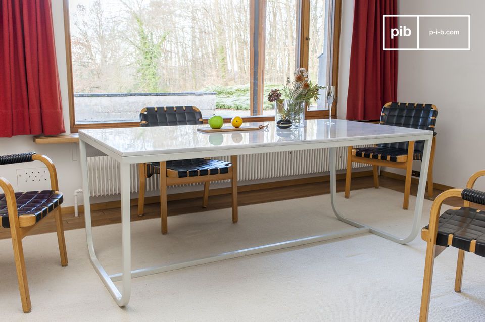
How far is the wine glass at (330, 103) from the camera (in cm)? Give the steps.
Opposite edges: (330, 85), (330, 124)
Actual span ≈ 25.2 cm
Span in the image = 124 − 85 = 39 px
Focal length ≈ 440 px
Distance from the camera = focal length × actual span ÷ span in the image = 440 × 25.2 ÷ 39 = 284.3 cm
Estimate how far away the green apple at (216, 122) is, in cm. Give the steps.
Opposite edges: (207, 122), (223, 122)
Actual span ≈ 9.4 cm
Span in the image = 223 − 207 = 16 px
Distance from the camera = focal length × actual span ÷ span in the image = 440 × 9.4 ÷ 16 = 258.5 cm
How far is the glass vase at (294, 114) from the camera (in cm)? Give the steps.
Opposite edges: (274, 113), (304, 113)
Actual span ≈ 18.8 cm
Span in the image = 304 − 274 = 30 px
Distance from the camera = focal length × actual span ÷ span in the image = 440 × 18.8 ÷ 30 = 275.7 cm
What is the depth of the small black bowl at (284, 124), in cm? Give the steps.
Opposite edges: (276, 123), (291, 123)
Actual span ≈ 9.5 cm
Span in the image = 291 − 276 = 15 px
Distance from the camera = focal length × actual span ÷ span in the image = 440 × 9.5 ÷ 15 = 278.7 cm
